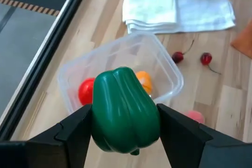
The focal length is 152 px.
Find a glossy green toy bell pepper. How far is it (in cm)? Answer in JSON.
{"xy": [124, 110], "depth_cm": 8.6}
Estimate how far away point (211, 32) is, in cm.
33.1
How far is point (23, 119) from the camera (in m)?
0.314
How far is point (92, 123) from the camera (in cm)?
9.4
